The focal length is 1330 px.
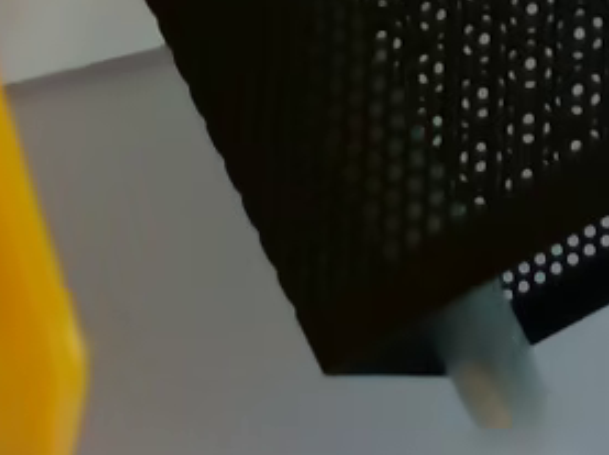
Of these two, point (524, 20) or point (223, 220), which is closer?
point (524, 20)

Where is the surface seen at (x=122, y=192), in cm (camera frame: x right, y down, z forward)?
(-4.2, -0.8, 30.4)

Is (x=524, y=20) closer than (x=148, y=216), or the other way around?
(x=524, y=20)

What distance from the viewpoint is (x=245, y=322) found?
29.6cm

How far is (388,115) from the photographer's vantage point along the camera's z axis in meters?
0.17

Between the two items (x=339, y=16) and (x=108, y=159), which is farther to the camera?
(x=108, y=159)

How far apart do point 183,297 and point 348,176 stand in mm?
129

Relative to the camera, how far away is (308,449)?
0.29 meters

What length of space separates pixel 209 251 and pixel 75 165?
0.04 meters

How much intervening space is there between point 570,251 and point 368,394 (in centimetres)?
8.5

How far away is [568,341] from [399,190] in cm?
16.3

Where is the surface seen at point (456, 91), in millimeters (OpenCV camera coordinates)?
(19, -17, 167)

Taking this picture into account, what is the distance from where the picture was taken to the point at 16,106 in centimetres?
30.4

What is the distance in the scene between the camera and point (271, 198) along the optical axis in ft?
0.58

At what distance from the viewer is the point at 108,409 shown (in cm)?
27.9

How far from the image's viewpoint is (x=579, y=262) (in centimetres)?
22.7

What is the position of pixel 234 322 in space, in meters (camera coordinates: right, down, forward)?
(-0.016, 0.021, 0.296)

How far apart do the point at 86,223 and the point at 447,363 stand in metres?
0.12

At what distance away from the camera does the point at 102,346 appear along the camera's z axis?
0.28m

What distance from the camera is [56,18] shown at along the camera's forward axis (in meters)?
0.28

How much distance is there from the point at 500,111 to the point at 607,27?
0.02 m
